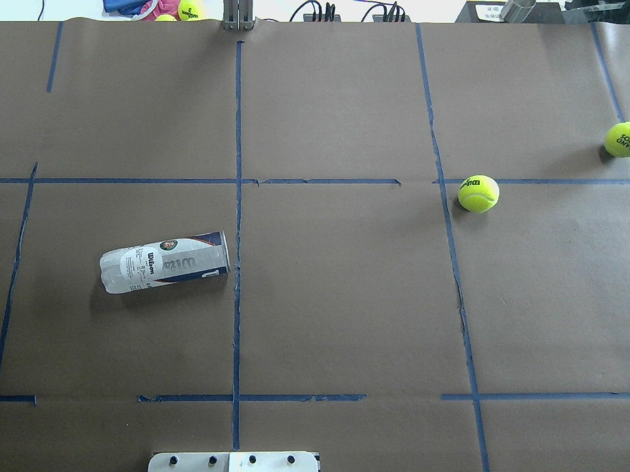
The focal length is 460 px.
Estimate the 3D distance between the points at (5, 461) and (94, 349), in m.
0.208
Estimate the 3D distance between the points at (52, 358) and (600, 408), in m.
0.917
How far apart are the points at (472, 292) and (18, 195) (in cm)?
86.5
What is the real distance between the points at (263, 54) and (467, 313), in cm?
67.3
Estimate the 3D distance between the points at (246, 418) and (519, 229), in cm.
61.1
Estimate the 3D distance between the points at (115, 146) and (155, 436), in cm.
55.0
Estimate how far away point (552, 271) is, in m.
0.835
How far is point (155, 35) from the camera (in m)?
1.022
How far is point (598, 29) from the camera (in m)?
1.032
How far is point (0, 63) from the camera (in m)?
0.990
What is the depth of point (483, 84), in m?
0.981
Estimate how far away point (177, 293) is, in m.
0.818
